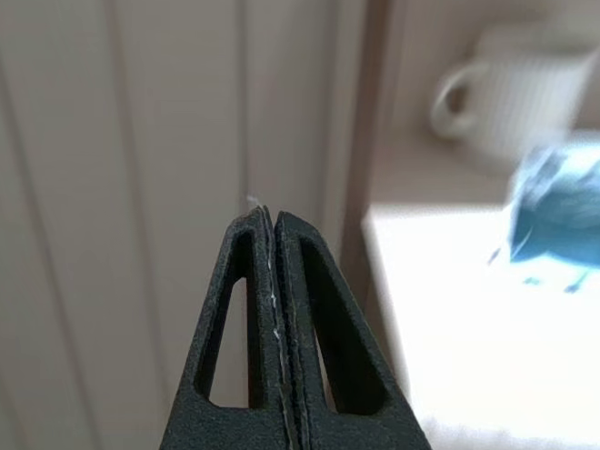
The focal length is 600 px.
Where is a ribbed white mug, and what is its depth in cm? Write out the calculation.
Position in the image: (524, 75)
Edges: (450, 70), (576, 114)
Size in pixels = sqrt((576 - 450)**2 + (114 - 70)**2) = 133 px
Real size ~ 10.7 cm
Distance from the camera = focal length * real size / size in pixels = 600 * 10.7 / 133 = 48.3 cm
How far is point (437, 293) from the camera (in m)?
0.377
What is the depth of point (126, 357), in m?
0.824
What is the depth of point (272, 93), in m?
0.565
